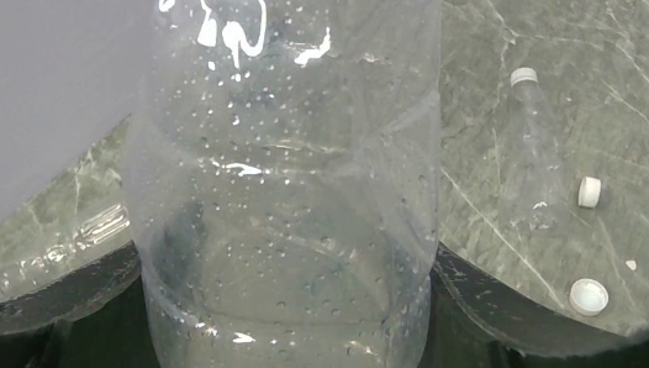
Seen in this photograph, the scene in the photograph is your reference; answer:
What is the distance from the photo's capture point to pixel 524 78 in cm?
61.5

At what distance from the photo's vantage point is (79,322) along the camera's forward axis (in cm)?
7.4

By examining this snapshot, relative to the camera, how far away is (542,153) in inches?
23.47

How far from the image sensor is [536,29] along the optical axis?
71.6 cm

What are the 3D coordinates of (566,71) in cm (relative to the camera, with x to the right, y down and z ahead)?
(30.5, -14.2, 66.4)

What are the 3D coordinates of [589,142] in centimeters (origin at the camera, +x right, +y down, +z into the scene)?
(29.8, -4.7, 59.7)

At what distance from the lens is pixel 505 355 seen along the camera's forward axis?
0.201ft

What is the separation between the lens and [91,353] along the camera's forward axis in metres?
0.08

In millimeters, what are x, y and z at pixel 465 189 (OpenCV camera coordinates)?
(156, 6, 590)

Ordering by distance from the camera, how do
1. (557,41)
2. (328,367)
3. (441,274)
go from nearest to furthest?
1. (328,367)
2. (441,274)
3. (557,41)

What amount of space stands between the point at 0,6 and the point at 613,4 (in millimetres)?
774

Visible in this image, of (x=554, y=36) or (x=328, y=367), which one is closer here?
(x=328, y=367)

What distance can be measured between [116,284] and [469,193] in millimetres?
532

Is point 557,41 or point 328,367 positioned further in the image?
point 557,41

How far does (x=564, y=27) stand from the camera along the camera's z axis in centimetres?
70.9

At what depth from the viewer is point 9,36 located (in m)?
0.59

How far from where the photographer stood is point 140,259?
103 mm

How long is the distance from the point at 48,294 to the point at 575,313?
1.646 ft

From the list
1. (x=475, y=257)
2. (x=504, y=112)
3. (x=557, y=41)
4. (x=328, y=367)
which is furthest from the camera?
(x=557, y=41)

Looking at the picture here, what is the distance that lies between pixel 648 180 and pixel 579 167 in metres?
0.07

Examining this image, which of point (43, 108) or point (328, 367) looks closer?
point (328, 367)

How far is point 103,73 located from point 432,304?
0.70m

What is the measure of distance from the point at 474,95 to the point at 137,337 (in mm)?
628
